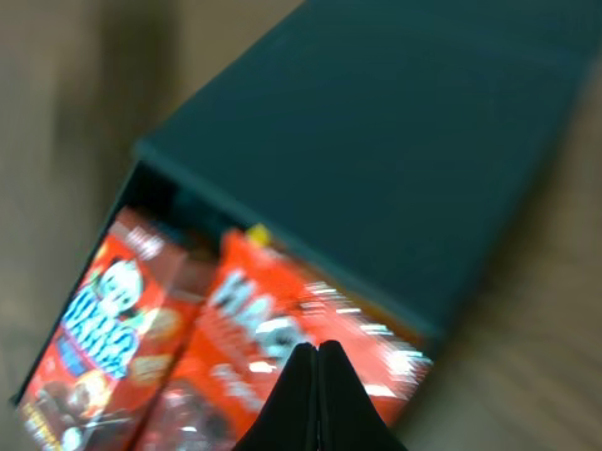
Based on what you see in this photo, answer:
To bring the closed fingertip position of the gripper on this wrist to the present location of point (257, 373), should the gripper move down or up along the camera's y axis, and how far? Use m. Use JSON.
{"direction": "down", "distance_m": 0.037}

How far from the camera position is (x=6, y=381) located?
387 mm

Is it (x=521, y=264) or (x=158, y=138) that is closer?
(x=521, y=264)

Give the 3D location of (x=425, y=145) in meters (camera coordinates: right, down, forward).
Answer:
(0.065, -0.042, 0.210)

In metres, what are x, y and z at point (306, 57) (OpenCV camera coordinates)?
(0.004, -0.111, 0.266)

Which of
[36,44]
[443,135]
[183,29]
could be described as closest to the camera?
[443,135]

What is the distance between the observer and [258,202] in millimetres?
208

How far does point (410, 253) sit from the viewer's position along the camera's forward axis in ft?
0.583

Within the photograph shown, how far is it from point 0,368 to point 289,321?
35.5cm

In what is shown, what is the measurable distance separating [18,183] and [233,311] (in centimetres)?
34.7

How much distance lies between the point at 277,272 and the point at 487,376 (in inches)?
5.12

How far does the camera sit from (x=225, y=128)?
241 mm

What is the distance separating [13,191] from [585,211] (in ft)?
1.642

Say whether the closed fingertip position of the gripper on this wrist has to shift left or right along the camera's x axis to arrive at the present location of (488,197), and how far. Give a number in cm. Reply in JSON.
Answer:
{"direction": "right", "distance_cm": 8.6}

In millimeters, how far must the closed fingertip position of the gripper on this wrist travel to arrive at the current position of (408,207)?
116

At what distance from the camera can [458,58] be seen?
242 mm

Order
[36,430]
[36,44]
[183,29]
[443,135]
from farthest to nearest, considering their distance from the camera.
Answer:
[36,44] > [183,29] > [36,430] > [443,135]

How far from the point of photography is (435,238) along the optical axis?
180 mm

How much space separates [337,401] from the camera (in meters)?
0.065

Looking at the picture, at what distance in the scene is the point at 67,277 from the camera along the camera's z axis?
37.3 centimetres

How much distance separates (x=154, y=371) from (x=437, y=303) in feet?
0.519

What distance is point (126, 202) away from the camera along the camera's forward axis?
253mm

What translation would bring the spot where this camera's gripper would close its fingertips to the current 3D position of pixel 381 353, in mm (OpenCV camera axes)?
(33, 21, 81)

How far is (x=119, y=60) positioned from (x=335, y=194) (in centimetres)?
30.1

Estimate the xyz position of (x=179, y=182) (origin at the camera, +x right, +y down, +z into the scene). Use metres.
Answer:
(-0.069, -0.025, 0.234)

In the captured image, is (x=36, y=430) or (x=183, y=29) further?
(x=183, y=29)

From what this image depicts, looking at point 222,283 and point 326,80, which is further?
point 326,80
